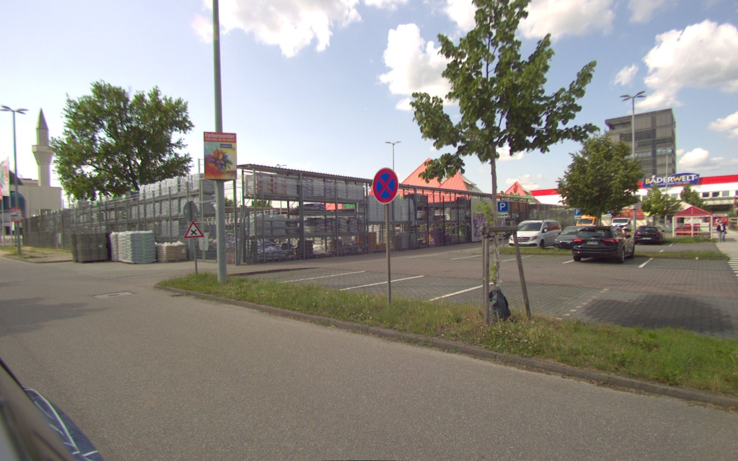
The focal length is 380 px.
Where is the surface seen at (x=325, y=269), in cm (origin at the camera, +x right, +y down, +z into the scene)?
(-149, 157, 1530)

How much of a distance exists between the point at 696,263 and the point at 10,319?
20.7 m

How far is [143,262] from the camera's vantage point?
2009 centimetres

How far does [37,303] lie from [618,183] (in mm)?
21217

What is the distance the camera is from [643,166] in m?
18.6

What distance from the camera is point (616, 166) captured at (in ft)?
59.0

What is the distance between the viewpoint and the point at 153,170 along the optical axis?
5313 cm

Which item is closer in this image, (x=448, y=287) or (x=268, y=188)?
(x=448, y=287)

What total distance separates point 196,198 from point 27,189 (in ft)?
268

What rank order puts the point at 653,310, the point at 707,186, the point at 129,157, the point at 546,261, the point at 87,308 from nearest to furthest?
the point at 653,310 → the point at 87,308 → the point at 546,261 → the point at 129,157 → the point at 707,186

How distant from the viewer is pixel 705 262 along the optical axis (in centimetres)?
1497

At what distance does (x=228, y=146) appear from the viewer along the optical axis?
10.2 meters

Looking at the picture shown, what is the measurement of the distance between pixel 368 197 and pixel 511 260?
10.3m

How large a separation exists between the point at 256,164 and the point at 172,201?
6.99 meters

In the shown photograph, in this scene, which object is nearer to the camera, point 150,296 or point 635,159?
point 150,296

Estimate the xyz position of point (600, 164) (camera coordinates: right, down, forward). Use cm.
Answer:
(1142, -306, 1850)

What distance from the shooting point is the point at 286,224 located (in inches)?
785

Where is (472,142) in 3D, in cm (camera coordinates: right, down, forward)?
(151, -117, 532)

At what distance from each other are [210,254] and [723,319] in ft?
70.9

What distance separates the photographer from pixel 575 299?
7.78 meters

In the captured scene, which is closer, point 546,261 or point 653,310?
point 653,310

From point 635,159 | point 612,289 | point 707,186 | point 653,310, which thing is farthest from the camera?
point 707,186

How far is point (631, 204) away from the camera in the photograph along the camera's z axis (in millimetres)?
17901
